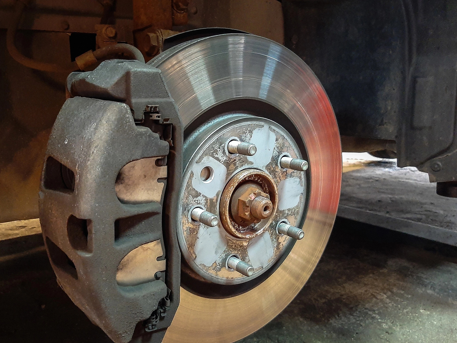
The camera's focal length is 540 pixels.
Q: How far from the camera would you say the brake rotor is, in centimeters? No need to be exact. Return JSON.
A: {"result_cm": 59}
Q: How long is it, the brake rotor, in centimeters? No need to be exact. Return JSON.
A: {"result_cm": 34}
Q: In the actual world, the brake caliper at <116, 201> is how far from the brake rotor at <277, 130>, in centimeters? No need to be exact. Return JSON.
A: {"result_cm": 22}
